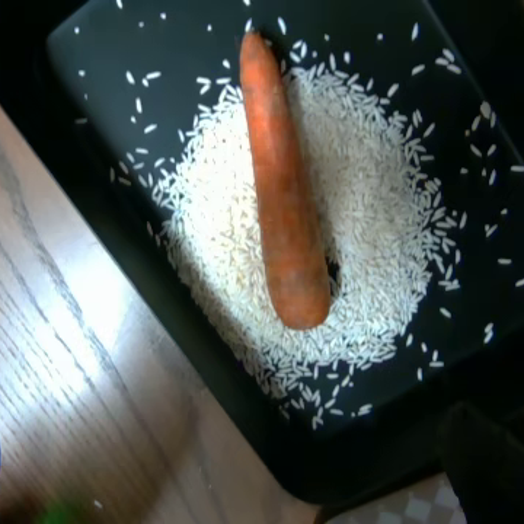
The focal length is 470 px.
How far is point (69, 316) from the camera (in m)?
0.256
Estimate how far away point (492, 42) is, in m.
0.193
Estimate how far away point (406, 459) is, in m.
0.220
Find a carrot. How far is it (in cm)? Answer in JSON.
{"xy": [290, 230], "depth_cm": 21.0}
